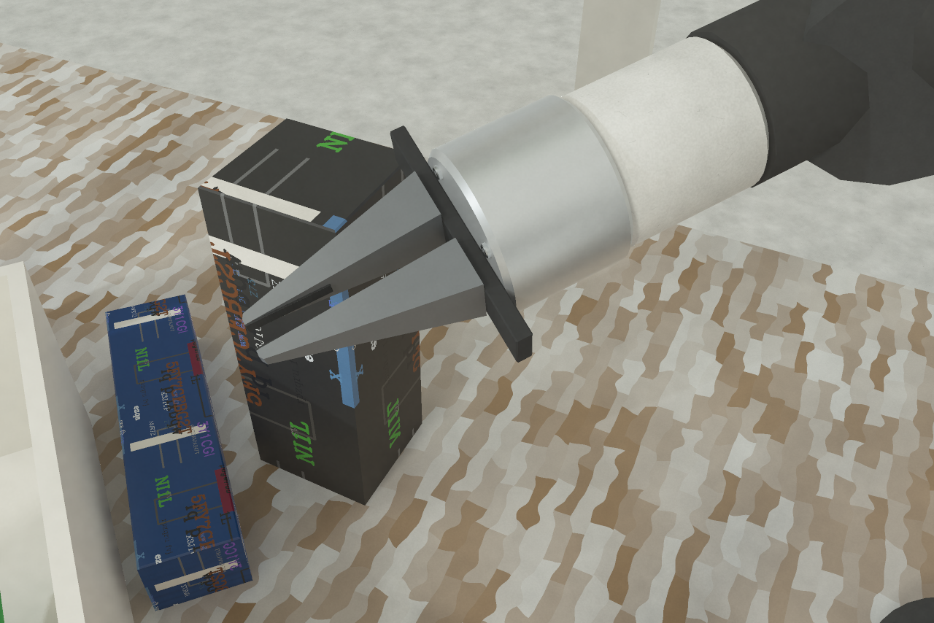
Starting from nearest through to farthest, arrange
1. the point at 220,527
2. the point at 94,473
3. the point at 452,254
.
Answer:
the point at 452,254, the point at 220,527, the point at 94,473

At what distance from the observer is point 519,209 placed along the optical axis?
0.271 metres

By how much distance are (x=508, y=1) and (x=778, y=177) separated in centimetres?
108.3

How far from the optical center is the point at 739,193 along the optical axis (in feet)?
6.164

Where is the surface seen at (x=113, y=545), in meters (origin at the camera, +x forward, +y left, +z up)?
(0.431, 0.174, -0.115)

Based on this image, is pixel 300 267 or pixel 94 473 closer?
pixel 300 267

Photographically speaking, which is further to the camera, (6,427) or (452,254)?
(6,427)

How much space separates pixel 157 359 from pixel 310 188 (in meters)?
0.185

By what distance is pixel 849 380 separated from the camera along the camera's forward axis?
54.0 centimetres

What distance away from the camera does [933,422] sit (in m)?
0.516

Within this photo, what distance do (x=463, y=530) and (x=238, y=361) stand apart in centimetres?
14.5

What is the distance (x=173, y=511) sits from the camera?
41.8cm

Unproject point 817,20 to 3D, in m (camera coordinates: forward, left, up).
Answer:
(0.287, -0.115, 0.095)

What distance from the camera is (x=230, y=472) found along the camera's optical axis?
0.482 metres

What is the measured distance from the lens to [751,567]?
0.443m

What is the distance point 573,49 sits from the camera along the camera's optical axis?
93.43 inches

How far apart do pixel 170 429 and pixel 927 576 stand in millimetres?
393

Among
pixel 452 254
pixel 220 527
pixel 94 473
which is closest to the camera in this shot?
pixel 452 254

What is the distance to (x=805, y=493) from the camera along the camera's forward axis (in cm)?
47.7

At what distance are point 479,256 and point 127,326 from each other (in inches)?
11.96

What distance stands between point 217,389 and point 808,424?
0.352m

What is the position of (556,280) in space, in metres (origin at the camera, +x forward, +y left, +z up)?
(0.287, -0.029, 0.010)
